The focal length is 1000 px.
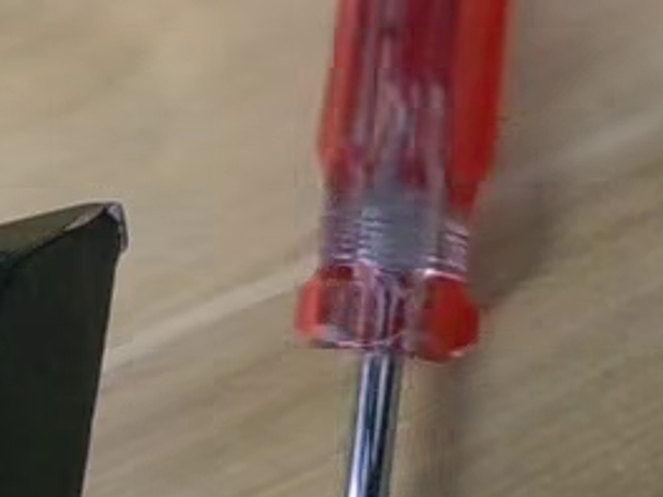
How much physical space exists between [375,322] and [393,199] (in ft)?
0.052

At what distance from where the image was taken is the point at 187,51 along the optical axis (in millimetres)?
157

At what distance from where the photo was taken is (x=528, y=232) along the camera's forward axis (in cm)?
14.0

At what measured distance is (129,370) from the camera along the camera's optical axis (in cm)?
15.0

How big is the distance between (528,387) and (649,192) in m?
0.032

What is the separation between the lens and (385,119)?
12.9 centimetres

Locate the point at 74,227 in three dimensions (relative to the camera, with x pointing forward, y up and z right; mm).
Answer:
(93, 2, -24)

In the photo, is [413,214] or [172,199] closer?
[413,214]

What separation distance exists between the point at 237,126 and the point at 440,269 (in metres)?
0.043

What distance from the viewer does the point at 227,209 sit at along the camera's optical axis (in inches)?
5.93

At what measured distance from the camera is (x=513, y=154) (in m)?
0.142

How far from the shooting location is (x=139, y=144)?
0.511ft

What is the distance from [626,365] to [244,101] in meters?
0.068

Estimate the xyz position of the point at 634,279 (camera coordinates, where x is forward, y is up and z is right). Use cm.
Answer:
(13.6, -0.4, 4.1)

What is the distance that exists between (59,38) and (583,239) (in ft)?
0.295

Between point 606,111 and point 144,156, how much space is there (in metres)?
0.070

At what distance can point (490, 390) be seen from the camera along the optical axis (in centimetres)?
13.8

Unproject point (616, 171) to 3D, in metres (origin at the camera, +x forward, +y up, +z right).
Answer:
(0.138, 0.011, 0.040)

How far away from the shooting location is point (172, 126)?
0.509ft

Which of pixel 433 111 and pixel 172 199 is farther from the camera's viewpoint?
pixel 172 199

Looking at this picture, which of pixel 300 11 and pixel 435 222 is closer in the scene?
pixel 435 222
